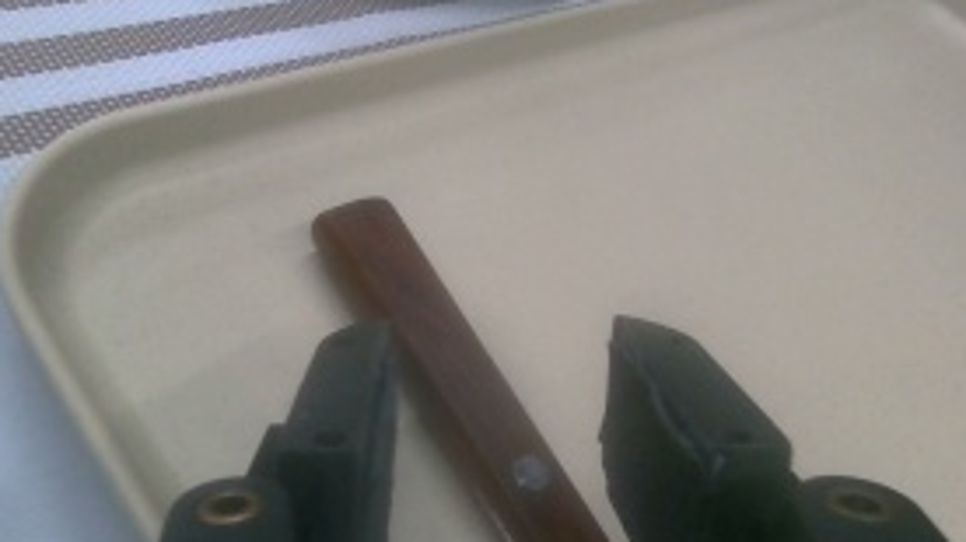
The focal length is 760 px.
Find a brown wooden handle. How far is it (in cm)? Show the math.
Position in the image: (526, 494)
Endpoints: (470, 481), (541, 437)
Size in the image = √((541 − 470)² + (481 − 437)²) = 84 px
Real size ≈ 1.4 cm
Depth = focal length × real size / size in the image = 760 × 1.4 / 84 = 12.7 cm
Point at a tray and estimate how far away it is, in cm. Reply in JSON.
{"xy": [778, 159], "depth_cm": 21.7}
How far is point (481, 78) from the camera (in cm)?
19.6
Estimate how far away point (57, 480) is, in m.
0.114
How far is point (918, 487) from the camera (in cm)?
15.7
